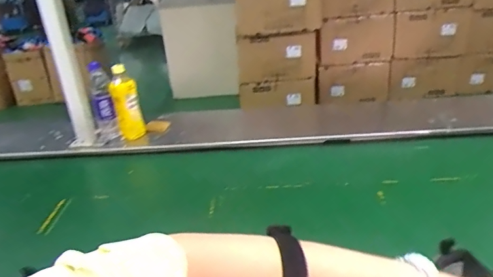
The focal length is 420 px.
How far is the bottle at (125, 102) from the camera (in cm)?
121.6
